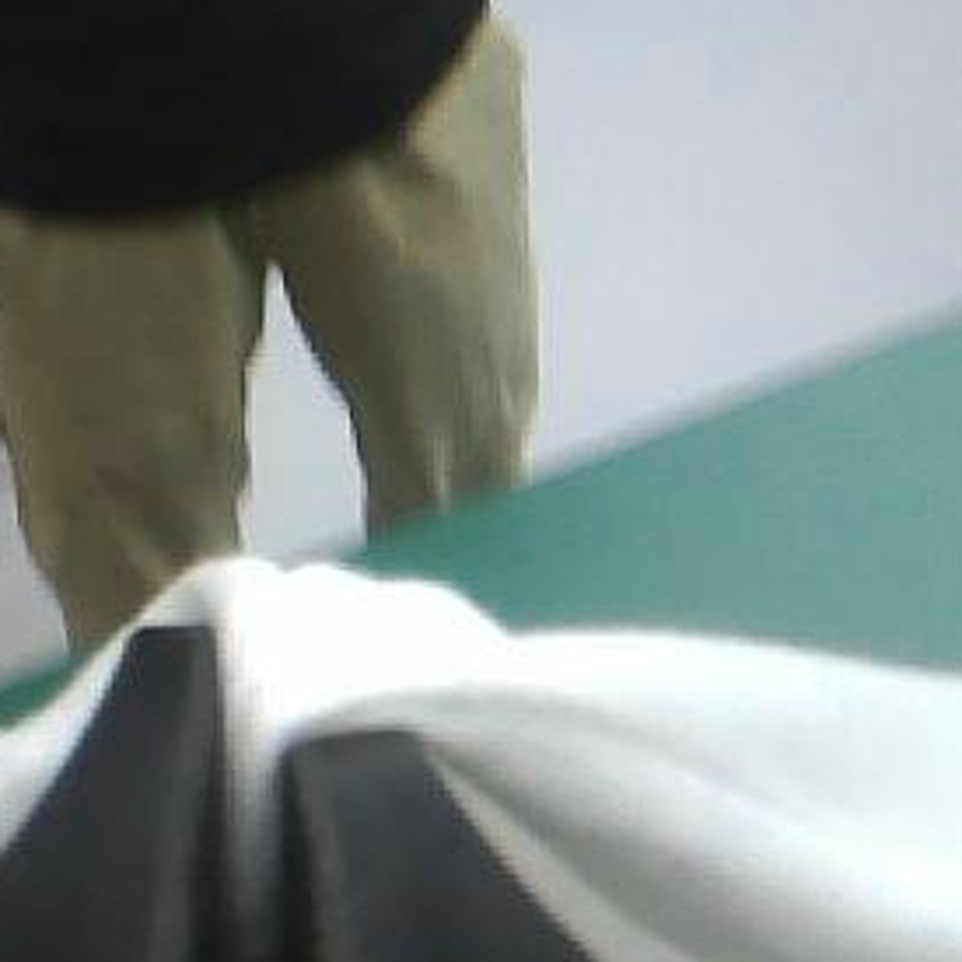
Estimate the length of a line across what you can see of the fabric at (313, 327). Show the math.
Actual size ~ 35.1 cm
Opposite edges: (3, 423), (528, 262)
Size in pixels = sqrt((528 - 3)**2 + (423 - 262)**2) = 549 px
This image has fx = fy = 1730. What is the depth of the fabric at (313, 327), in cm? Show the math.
Depth = focal length * actual size / size in pixels = 1730 * 35.1 / 549 = 110.6 cm
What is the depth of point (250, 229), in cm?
104.0
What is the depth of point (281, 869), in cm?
9.6
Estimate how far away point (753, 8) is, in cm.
240.2
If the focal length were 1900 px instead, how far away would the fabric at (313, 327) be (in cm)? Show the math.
Depth = focal length * actual size / size in pixels = 1900 * 35.1 / 549 = 121.5 cm
